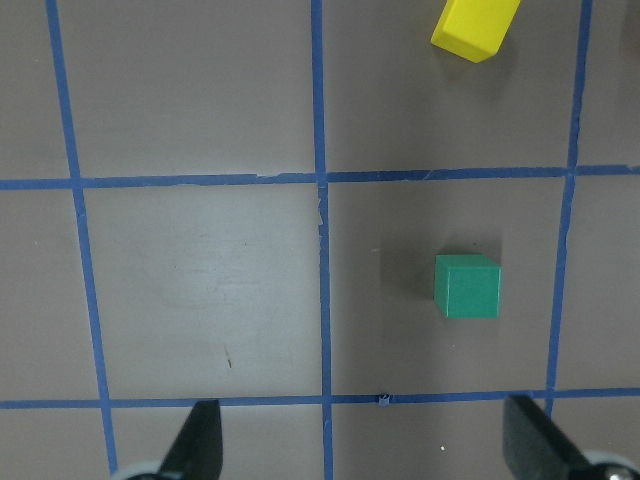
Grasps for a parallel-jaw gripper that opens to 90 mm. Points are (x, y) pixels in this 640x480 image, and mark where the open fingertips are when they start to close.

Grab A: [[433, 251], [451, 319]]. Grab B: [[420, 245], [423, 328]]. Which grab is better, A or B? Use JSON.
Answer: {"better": "A", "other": "slips"}

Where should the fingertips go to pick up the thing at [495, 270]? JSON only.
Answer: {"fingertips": [[416, 291], [509, 285]]}

